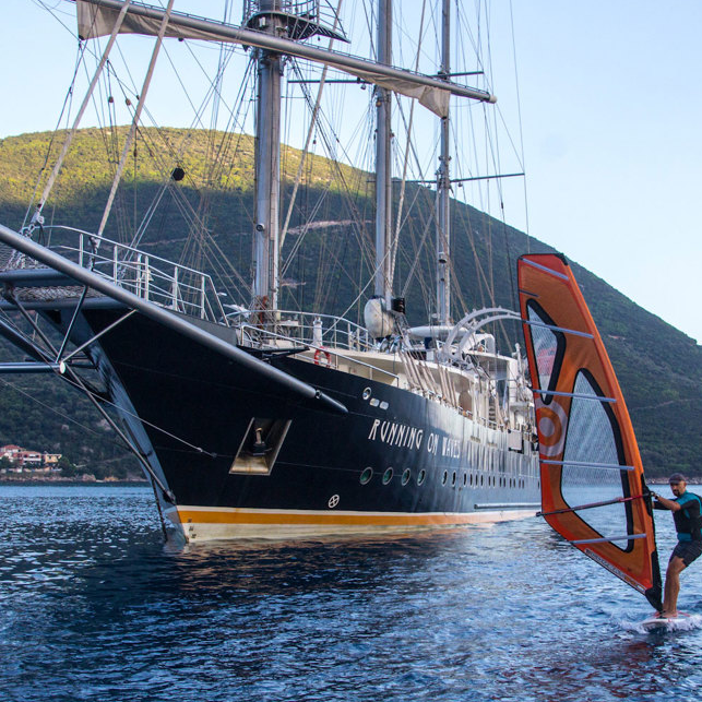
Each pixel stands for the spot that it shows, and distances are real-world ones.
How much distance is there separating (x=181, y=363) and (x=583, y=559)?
35.6 ft

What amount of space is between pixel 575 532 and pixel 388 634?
293 cm

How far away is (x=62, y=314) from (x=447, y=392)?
15293 mm

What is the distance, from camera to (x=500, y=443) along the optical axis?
3894 centimetres

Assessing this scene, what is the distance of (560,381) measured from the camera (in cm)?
1289

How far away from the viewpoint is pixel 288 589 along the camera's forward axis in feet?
54.4

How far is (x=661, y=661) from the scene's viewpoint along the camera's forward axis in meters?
11.2

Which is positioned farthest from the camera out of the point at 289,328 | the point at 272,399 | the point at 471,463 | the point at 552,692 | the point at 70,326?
the point at 471,463

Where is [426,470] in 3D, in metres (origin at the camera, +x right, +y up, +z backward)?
(2.24, -3.54, -28.06)

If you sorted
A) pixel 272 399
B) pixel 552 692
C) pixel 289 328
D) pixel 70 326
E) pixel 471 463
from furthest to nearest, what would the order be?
pixel 471 463 > pixel 289 328 > pixel 272 399 > pixel 70 326 > pixel 552 692

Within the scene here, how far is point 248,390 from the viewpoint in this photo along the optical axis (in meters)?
21.3

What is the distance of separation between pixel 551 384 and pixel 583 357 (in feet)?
2.04

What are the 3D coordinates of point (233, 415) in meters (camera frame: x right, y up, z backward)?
(-2.66, -1.45, -21.35)

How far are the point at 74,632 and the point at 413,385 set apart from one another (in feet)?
53.1

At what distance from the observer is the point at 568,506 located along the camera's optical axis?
13.0m

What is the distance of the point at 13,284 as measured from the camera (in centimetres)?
1763

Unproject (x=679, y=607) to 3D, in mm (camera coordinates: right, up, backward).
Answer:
(5502, -4295, -15754)

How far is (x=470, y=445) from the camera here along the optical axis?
1298 inches

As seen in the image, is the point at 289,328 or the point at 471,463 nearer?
the point at 289,328

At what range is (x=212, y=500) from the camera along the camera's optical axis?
21.6 metres

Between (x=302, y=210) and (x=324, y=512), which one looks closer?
(x=324, y=512)

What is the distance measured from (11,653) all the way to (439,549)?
44.6 feet
